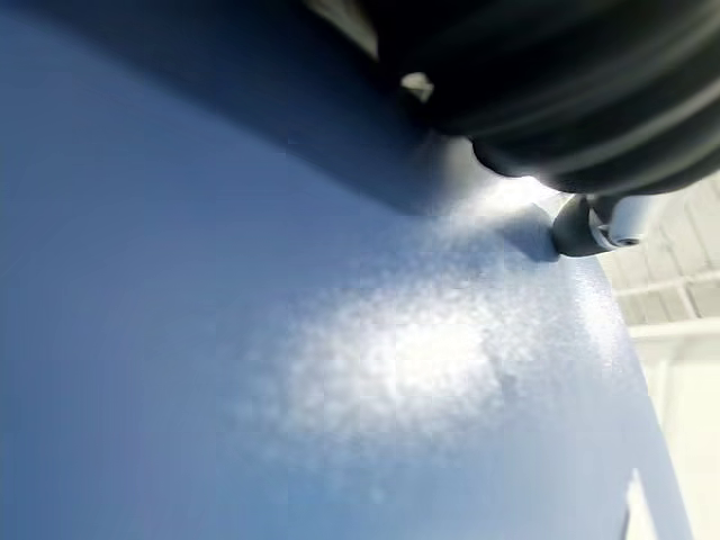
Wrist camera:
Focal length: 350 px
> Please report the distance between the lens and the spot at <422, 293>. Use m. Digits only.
0.065
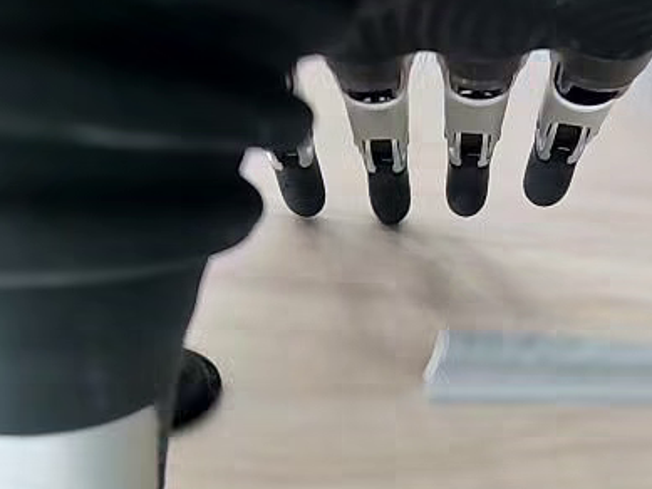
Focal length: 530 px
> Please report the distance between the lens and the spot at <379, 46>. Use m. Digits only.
0.071
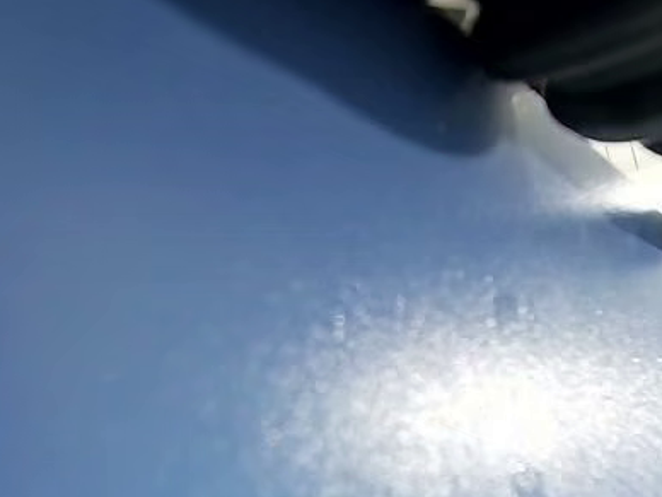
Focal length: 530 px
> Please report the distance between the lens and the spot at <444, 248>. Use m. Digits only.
0.065
